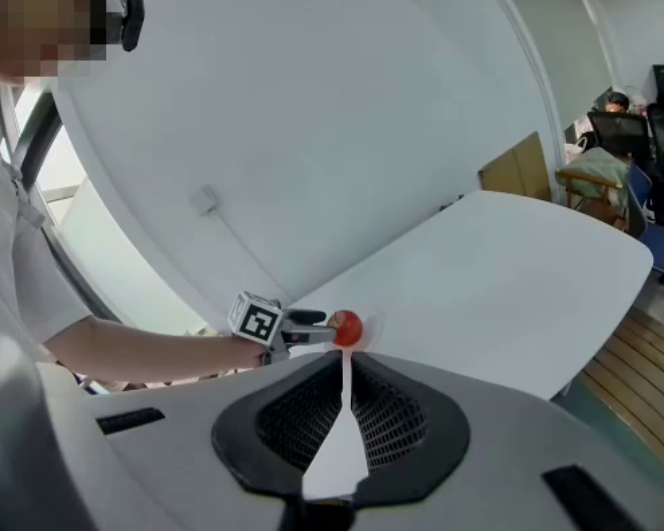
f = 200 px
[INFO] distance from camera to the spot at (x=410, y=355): 35.6 cm
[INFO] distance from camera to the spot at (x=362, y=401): 9.4 cm
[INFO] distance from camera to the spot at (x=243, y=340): 35.8 cm
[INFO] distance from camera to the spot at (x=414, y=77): 57.2 cm
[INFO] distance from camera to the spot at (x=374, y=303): 53.1 cm
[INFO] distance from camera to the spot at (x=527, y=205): 41.0 cm
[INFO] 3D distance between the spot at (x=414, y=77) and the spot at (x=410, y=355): 95.5 cm
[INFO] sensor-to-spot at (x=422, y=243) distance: 59.6 cm
